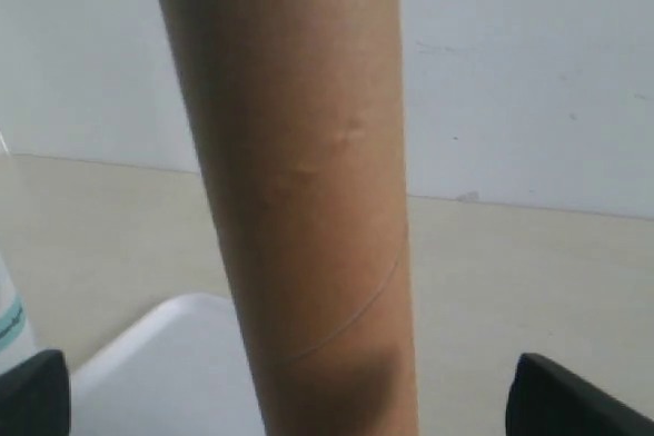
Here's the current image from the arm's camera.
The distance from the gripper fingertips to the cardboard tube is what in cm?
6.4 cm
